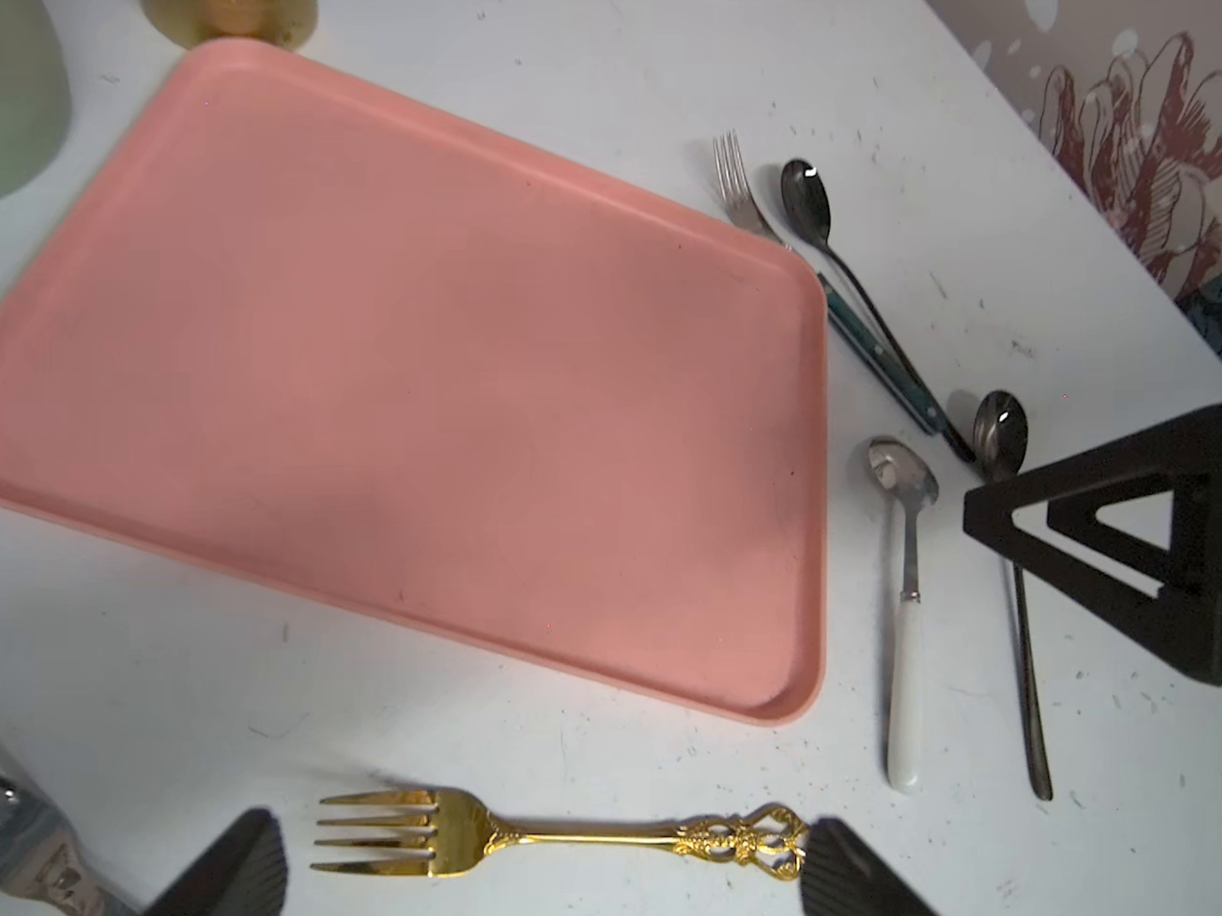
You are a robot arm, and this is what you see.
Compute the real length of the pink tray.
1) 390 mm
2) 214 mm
1
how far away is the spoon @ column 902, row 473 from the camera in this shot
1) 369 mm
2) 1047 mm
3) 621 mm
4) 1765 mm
1
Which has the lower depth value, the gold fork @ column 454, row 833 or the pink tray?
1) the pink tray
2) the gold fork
2
